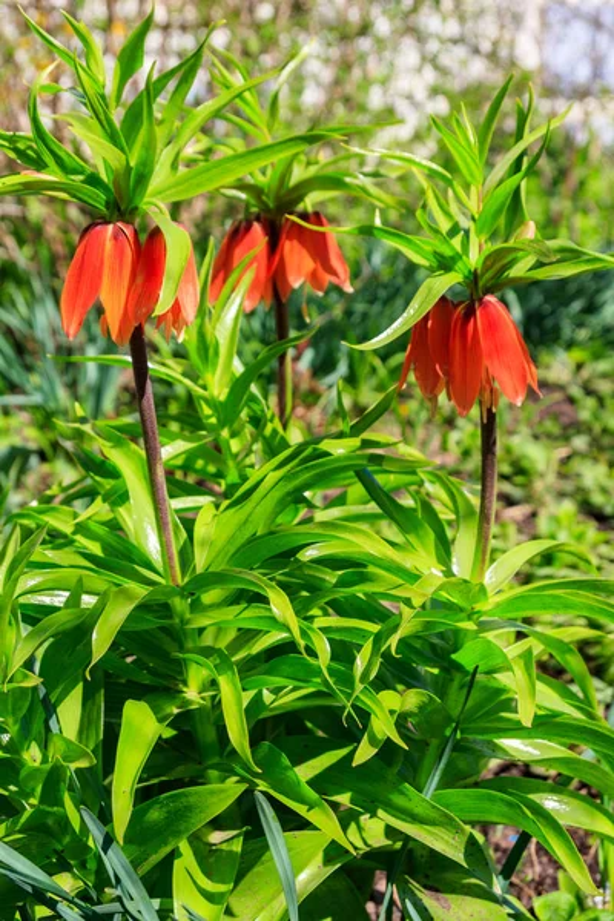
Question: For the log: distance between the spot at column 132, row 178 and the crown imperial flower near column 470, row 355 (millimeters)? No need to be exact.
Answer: 229 mm

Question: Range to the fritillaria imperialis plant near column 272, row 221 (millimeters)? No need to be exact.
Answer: 1192 mm

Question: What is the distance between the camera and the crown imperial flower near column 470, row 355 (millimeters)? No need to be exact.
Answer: 954 mm

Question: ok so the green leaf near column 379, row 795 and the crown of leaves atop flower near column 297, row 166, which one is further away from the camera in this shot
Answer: the crown of leaves atop flower

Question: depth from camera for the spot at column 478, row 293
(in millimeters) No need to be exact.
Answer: 959 mm

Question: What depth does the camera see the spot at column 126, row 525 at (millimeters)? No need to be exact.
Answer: 1095 mm

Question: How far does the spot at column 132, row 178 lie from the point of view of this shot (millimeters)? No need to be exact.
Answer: 907 mm

